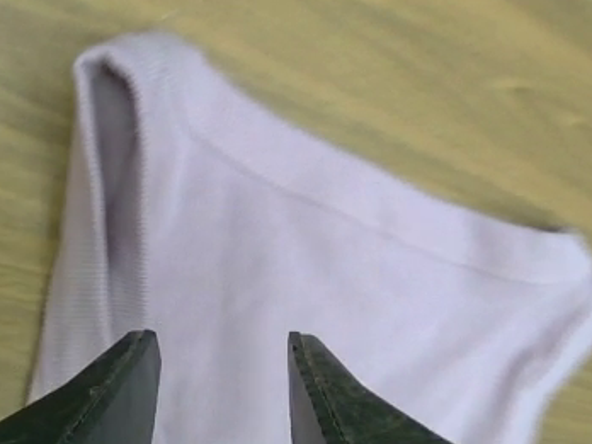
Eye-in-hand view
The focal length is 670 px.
Of the surface at (x=97, y=436) and the surface at (x=455, y=346), the one nearer the lens is the surface at (x=97, y=436).
The estimated distance from the surface at (x=536, y=194) to the surface at (x=552, y=74) is two inches.
The distance between the camera and the surface at (x=485, y=145) comes out to twelve inches.
In the comparison between the surface at (x=552, y=74) and the surface at (x=390, y=99), the closer to the camera is the surface at (x=390, y=99).
